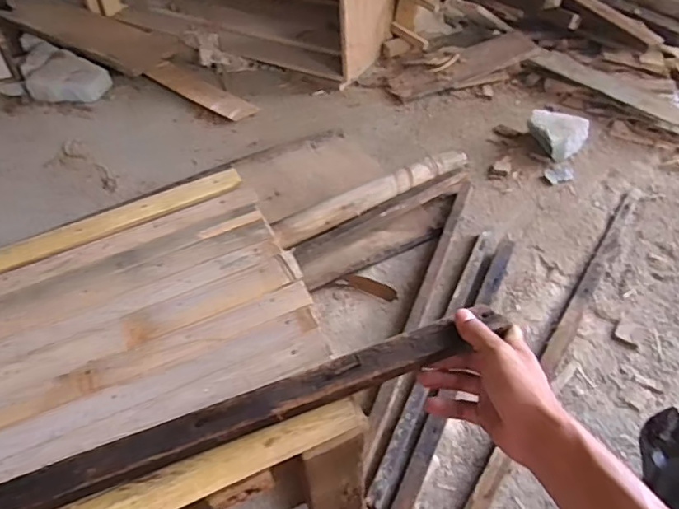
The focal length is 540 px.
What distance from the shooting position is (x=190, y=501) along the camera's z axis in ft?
1.391

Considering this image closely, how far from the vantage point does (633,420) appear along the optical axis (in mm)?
905

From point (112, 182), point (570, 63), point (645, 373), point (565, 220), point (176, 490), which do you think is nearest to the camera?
point (176, 490)

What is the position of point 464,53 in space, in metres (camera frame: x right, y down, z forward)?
(0.347, -0.560, 1.512)

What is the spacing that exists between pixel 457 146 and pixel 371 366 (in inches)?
38.96

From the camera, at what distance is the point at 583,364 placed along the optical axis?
0.970m

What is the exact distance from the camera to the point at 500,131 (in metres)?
1.390

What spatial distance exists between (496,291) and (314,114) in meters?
0.746

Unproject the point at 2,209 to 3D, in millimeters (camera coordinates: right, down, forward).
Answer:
(-790, -105, 1277)

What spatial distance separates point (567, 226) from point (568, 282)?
0.512 ft

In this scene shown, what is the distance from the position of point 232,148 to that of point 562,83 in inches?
34.72

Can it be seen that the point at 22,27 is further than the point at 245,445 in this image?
Yes

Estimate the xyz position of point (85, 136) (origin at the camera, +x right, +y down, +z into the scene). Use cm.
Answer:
(-68.1, -31.7, 145.8)

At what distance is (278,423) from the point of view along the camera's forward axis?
45.2cm

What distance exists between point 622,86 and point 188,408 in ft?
4.464

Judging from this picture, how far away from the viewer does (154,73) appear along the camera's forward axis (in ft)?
5.342

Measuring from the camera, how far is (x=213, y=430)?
43.7cm

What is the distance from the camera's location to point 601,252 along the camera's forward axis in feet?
3.595

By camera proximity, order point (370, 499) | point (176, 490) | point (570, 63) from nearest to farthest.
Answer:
point (176, 490)
point (370, 499)
point (570, 63)

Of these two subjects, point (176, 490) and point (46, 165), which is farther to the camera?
point (46, 165)

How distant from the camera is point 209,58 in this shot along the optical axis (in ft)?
5.418

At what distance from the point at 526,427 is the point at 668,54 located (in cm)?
145.7

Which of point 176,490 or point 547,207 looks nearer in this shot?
point 176,490
